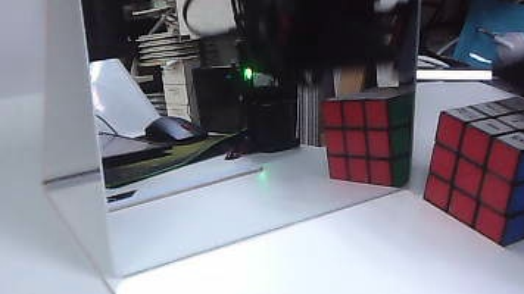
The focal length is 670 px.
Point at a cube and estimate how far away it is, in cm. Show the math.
Pixel: (368, 124)
Endpoints: (324, 136), (411, 136)
Size in the image = 411 - 324 = 87 px
Physical size ≈ 5.0 cm
Depth = focal length × physical size / size in the image = 670 × 5.0 / 87 = 38.5 cm
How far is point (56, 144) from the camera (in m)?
0.376
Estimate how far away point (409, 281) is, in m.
0.321
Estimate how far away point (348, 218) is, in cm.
37.2
